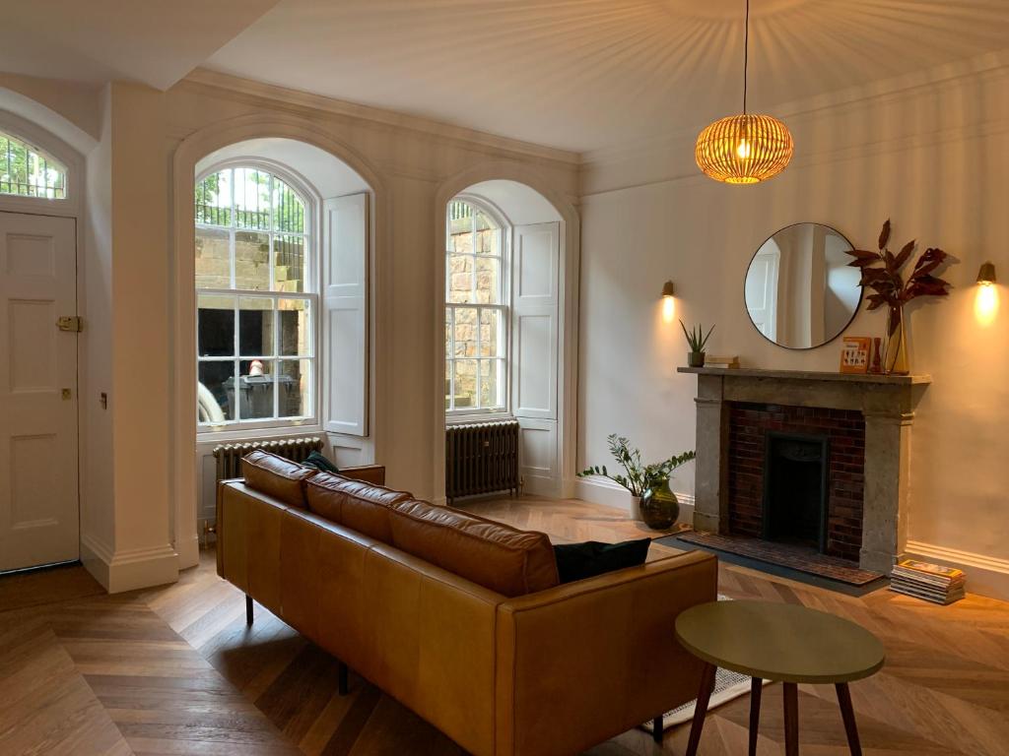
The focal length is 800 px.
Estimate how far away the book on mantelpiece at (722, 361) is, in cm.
567.6
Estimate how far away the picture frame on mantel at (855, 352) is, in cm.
485.9
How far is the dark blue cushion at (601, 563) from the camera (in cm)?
258.2
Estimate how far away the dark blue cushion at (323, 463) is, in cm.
398.3
